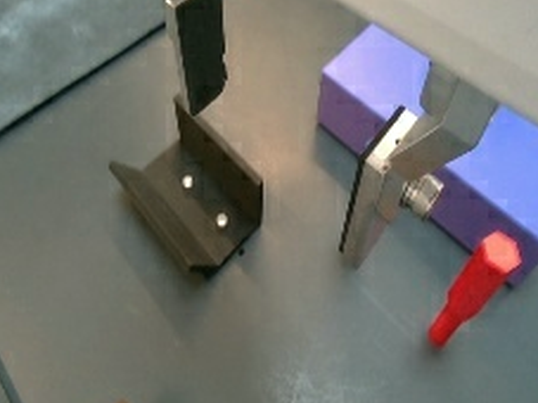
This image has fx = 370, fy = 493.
How long does the red peg measure from end to end? I'd say 95 millimetres.
